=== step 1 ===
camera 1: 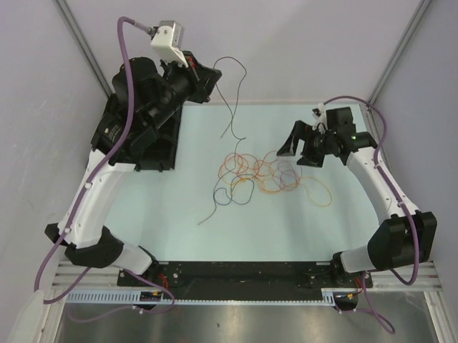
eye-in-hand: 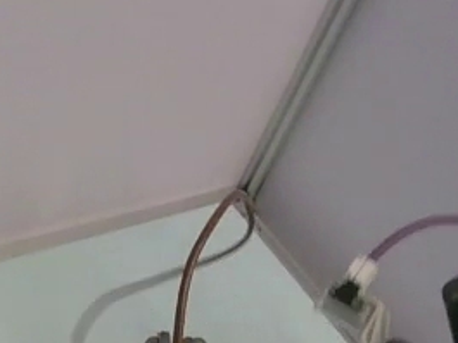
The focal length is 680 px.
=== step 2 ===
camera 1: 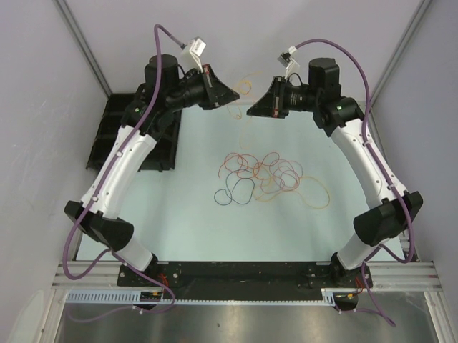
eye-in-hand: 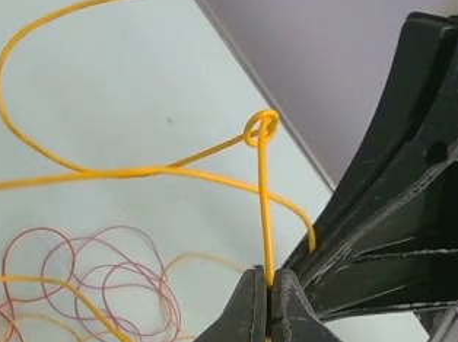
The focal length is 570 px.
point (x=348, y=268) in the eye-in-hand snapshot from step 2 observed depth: 20.0cm.
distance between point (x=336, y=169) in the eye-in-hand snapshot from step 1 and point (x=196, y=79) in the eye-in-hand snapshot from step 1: 25.5cm.
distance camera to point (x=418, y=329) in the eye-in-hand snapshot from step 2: 81.9cm.
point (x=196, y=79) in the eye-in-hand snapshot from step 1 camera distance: 86.3cm.
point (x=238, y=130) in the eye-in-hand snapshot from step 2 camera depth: 78.3cm.
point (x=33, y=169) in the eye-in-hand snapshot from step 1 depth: 78.0cm.
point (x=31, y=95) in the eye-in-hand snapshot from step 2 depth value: 63.0cm.
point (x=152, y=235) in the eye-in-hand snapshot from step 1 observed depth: 93.2cm.
